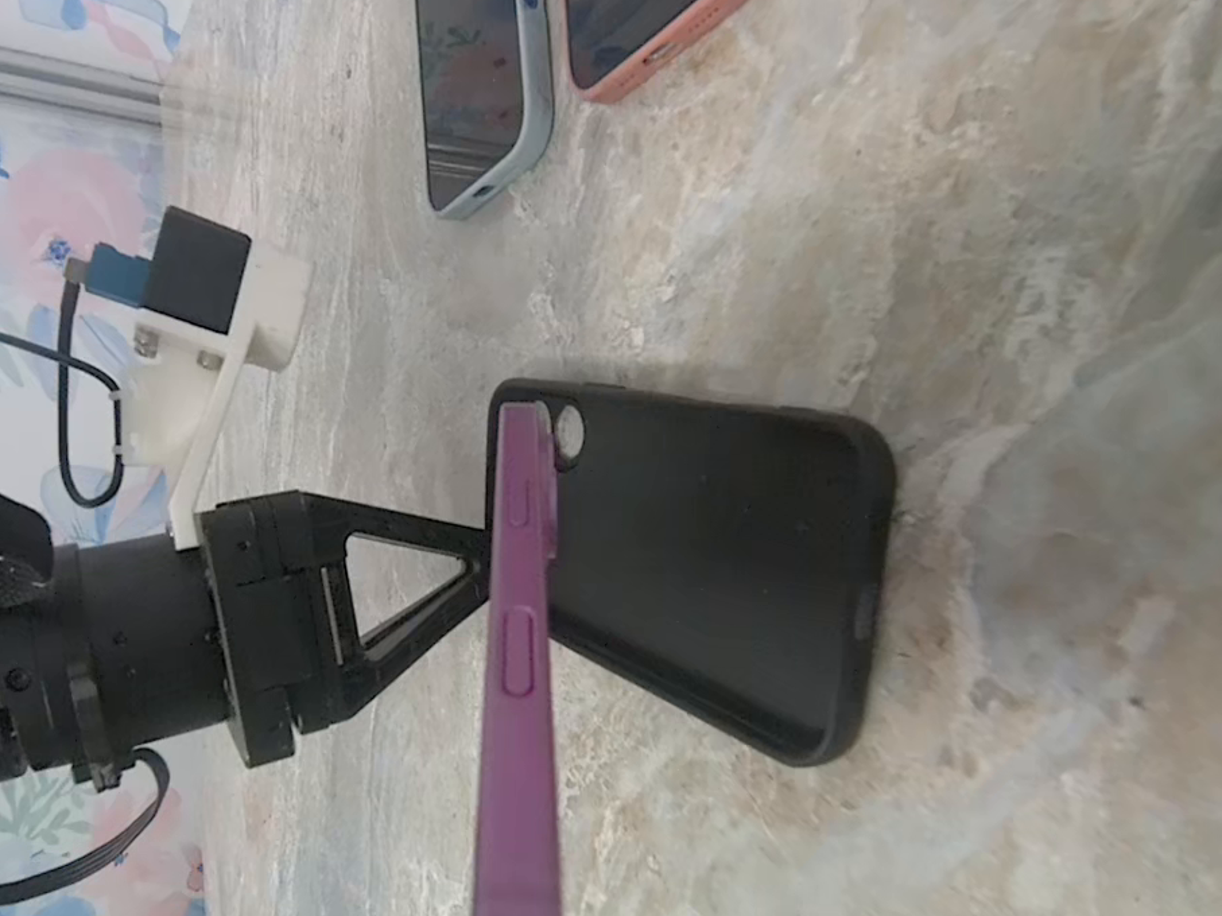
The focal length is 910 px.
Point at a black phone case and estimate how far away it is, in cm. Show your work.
Pixel: (728, 509)
Endpoints: (661, 696), (698, 401)
Size in the image = sqrt((698 - 661)^2 + (696 - 401)^2) = 297 px
Physical size ≈ 7.3 cm
Distance = focal length * physical size / size in the image = 910 * 7.3 / 297 = 22.4 cm
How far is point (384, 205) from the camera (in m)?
0.41
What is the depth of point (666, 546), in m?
0.24
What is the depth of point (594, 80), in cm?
25.6
